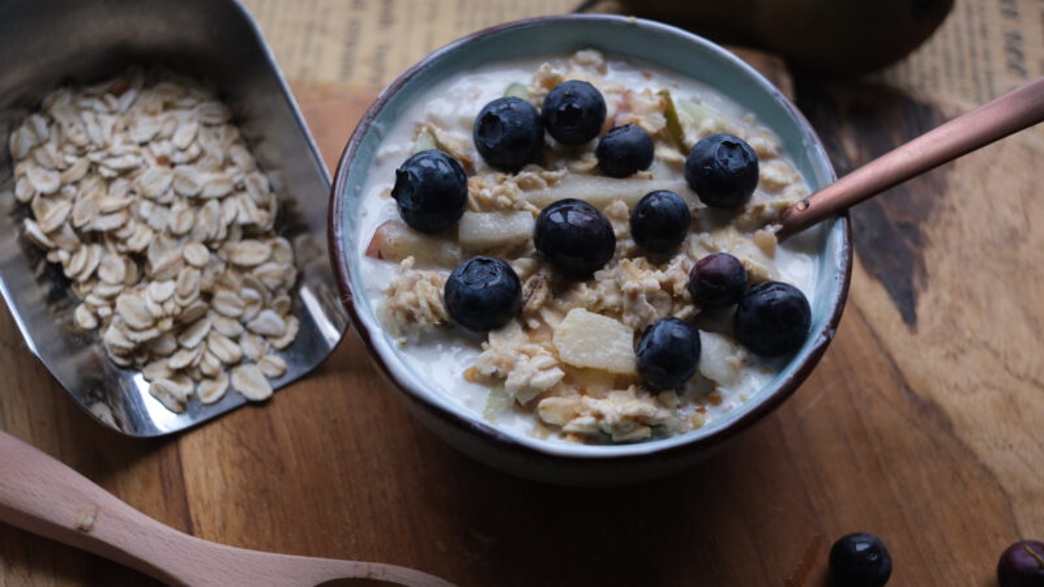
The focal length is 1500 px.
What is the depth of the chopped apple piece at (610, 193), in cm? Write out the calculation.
Edges: (521, 193), (689, 189)
True size ≈ 4.2 cm
Size in the image = √((689 − 521)² + (193 − 189)²) = 168 px
Depth = focal length × true size / size in the image = 1500 × 4.2 / 168 = 37.5 cm
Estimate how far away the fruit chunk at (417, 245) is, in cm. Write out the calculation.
Edges: (372, 235), (462, 256)
True size ≈ 2.3 cm
Size in the image = √((462 − 372)² + (256 − 235)²) = 92 px
Depth = focal length × true size / size in the image = 1500 × 2.3 / 92 = 37.5 cm
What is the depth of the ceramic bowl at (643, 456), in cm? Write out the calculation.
Edges: (328, 240), (851, 240)
True size ≈ 12.9 cm
Size in the image = 851 − 328 = 523 px
Depth = focal length × true size / size in the image = 1500 × 12.9 / 523 = 37.0 cm
